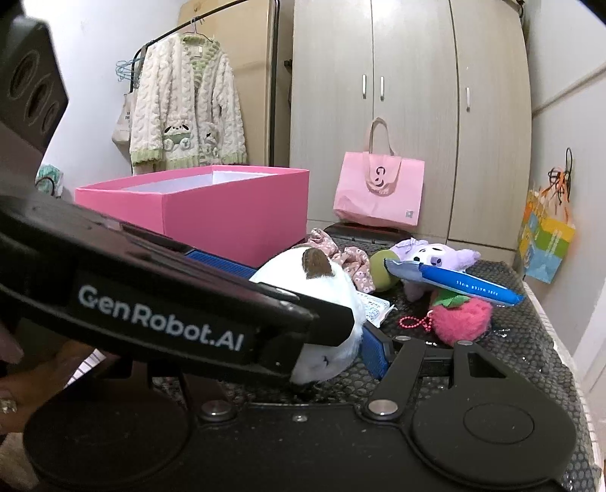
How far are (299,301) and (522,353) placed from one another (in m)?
0.227

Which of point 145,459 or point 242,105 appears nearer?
point 145,459

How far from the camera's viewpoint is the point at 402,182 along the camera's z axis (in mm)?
935

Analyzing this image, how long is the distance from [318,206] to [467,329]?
104.0 cm

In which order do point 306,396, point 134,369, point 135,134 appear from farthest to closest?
point 135,134
point 306,396
point 134,369

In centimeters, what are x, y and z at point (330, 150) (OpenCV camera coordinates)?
(13.1, -45.8, 108.6)

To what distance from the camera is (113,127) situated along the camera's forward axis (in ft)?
3.949

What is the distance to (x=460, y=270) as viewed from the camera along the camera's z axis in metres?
0.290

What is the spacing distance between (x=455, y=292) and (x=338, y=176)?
0.977m

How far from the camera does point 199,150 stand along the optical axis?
3.500 ft

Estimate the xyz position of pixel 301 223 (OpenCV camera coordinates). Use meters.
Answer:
(0.004, -0.062, 0.438)

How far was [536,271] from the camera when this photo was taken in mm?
609

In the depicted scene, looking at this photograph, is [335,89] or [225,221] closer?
[225,221]

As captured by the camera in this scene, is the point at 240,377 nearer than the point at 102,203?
Yes

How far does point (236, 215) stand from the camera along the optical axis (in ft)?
0.913

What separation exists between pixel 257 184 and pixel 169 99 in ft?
3.091

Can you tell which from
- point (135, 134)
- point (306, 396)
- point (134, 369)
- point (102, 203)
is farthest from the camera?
point (135, 134)

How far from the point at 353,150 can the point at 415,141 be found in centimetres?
25.6

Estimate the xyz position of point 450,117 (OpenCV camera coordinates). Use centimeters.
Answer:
(59.0, -56.6, 87.7)

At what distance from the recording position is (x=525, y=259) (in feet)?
2.182

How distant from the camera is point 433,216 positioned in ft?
3.402

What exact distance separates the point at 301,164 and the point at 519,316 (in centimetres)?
105.3

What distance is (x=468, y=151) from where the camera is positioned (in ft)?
2.948
